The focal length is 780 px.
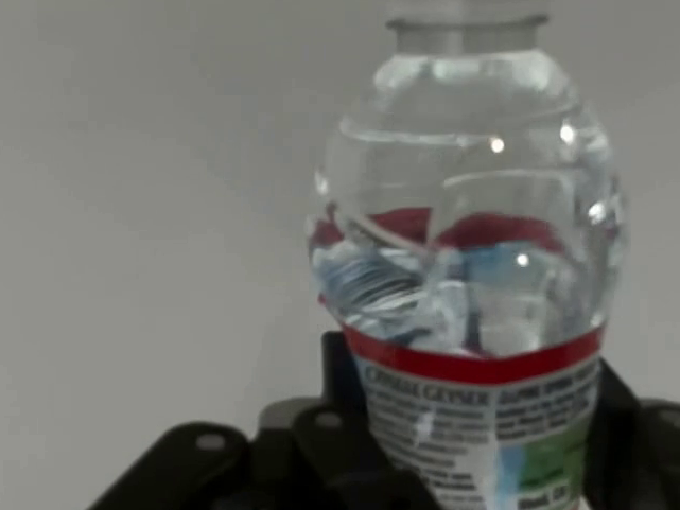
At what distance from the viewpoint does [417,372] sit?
0.438ft

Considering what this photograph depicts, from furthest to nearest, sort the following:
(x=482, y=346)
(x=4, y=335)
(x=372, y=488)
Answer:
(x=4, y=335)
(x=482, y=346)
(x=372, y=488)

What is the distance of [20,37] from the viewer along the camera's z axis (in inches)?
7.95

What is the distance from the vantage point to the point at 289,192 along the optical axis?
21.9 centimetres

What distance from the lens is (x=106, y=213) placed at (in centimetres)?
20.8

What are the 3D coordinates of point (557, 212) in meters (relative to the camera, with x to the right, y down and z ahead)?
(0.037, -0.007, 0.136)

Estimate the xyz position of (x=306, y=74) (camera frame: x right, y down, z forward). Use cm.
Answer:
(-1.0, -5.0, 21.8)

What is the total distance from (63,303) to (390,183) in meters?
0.111

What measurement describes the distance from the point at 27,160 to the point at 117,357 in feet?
0.189

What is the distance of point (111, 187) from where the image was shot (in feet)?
0.684

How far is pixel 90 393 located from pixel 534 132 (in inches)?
5.44

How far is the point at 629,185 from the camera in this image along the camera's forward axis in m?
0.241

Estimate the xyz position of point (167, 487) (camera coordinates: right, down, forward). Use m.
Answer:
(-0.024, 0.032, 0.105)

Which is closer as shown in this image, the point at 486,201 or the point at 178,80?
the point at 486,201

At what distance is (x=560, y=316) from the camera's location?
0.133 meters

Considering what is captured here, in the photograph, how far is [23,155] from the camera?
20.3 cm

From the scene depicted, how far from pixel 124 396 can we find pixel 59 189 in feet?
0.193

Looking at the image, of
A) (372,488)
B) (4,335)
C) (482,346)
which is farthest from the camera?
(4,335)

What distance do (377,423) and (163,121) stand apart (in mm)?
110

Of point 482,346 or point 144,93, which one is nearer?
point 482,346

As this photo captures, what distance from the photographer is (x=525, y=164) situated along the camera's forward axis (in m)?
0.137

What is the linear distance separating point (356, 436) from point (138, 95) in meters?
0.127

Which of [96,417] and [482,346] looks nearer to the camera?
[482,346]
